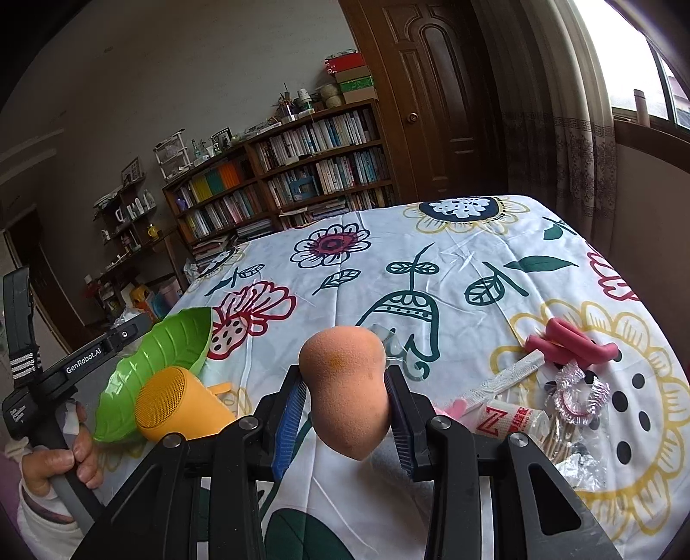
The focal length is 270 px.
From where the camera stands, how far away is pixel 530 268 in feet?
0.90

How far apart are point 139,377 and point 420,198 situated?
1.78 metres

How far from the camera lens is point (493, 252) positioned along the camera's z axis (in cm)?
31.9

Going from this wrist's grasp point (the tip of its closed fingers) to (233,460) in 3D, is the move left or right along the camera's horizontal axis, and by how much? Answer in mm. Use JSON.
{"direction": "left", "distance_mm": 33}

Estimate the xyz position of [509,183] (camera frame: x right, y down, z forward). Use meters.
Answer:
(1.033, -0.761, 1.326)

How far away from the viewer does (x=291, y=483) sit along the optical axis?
0.546 feet

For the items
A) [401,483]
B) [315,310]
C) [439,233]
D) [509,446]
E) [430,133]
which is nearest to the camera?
[509,446]

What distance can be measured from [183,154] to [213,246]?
76.4 cm

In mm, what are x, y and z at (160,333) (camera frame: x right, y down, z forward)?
(-288, 47, 335)

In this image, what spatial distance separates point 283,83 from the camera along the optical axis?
1230mm

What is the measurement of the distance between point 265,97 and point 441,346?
1849mm

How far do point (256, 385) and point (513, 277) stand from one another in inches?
12.41

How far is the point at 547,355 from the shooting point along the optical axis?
0.580ft

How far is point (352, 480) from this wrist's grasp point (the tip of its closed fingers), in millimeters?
96

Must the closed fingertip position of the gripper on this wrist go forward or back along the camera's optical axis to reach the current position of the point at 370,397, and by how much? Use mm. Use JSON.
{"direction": "back", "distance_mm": 33}

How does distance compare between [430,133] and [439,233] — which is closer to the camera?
[439,233]

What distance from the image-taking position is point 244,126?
4.620 feet

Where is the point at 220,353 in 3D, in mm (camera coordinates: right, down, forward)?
(-164, 64, 312)

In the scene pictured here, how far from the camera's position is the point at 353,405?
0.307 ft

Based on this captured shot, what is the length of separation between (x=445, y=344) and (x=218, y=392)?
0.23 m

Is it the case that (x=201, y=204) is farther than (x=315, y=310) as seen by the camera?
Yes

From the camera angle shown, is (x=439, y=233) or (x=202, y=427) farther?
(x=439, y=233)

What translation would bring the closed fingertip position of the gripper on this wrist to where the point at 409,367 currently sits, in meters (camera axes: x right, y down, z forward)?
(0.054, 0.020, 0.096)

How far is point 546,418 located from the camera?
11.9cm

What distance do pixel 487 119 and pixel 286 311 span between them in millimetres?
1838

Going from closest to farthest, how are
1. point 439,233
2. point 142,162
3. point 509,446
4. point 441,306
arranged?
point 509,446 < point 441,306 < point 439,233 < point 142,162

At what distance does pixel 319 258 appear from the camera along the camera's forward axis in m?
0.43
